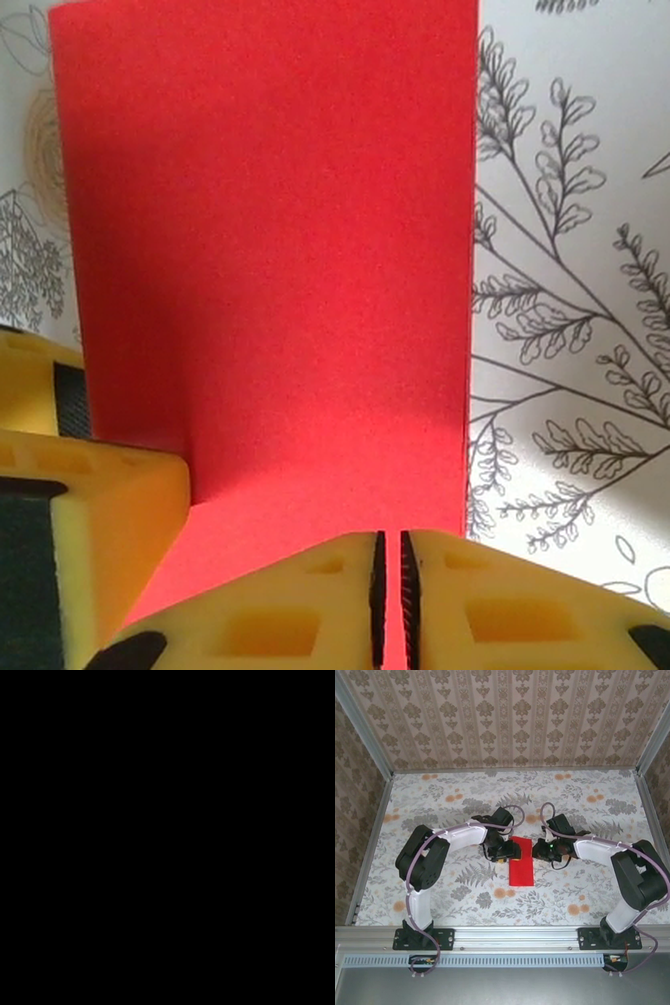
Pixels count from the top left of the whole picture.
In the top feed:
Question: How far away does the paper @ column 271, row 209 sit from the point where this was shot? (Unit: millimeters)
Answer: around 118 mm

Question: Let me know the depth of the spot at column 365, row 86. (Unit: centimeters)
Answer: around 10.5 cm

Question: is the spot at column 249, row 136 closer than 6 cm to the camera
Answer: no

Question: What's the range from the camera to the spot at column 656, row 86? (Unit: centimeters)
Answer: around 8.2 cm

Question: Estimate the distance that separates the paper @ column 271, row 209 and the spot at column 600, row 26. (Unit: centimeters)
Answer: around 6.3 cm

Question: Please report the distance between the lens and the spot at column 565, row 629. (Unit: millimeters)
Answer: around 66 mm

